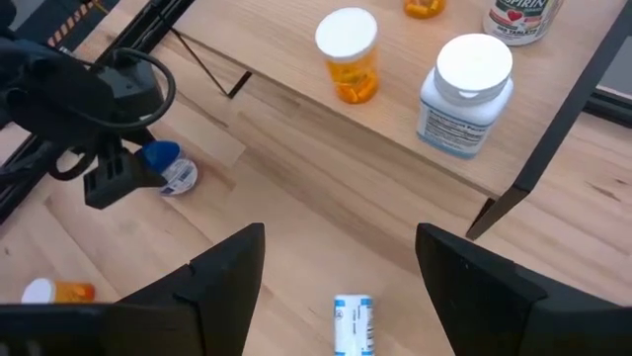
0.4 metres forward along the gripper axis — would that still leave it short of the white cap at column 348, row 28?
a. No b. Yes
a
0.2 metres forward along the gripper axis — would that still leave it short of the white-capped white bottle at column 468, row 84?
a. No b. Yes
a
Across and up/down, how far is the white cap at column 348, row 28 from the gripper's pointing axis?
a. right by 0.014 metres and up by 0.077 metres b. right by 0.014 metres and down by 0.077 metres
a
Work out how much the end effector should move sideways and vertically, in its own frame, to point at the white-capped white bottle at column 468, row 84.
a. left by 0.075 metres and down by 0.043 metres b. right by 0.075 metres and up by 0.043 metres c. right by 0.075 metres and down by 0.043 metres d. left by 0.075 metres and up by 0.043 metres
b
